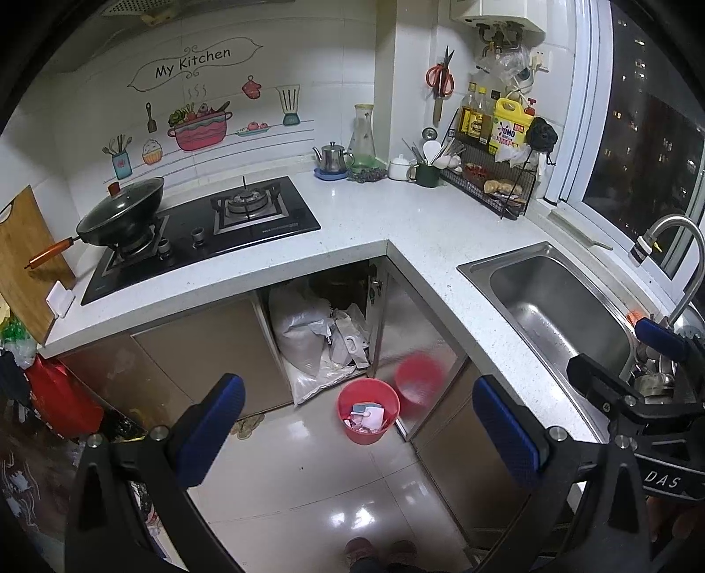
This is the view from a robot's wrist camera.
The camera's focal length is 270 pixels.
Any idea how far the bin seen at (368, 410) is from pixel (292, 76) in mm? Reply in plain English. Roughly 1229 mm.
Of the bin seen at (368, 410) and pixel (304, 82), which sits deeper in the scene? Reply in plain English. The more distant is the bin seen at (368, 410).
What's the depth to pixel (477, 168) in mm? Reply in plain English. It's roughly 788 mm from the lens.
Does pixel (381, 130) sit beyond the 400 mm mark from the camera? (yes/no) yes
